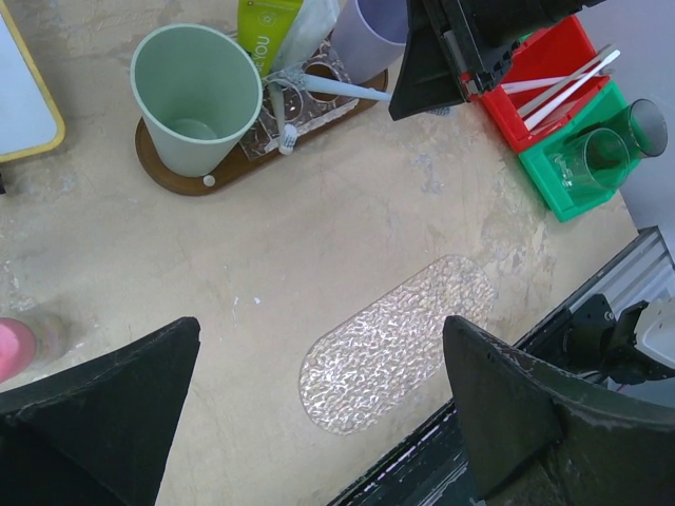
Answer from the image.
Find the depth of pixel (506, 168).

23.5 inches

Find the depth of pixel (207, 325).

16.3 inches

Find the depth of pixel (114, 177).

15.5 inches

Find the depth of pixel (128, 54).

16.2 inches

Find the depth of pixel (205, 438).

15.8 inches

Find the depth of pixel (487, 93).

21.9 inches

